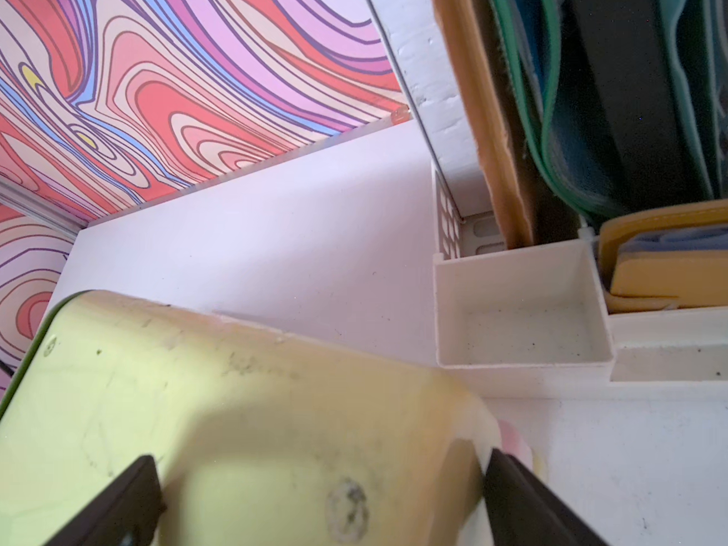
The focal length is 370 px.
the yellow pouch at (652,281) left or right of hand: right
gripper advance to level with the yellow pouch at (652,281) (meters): 0.095
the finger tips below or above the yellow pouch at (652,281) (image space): below
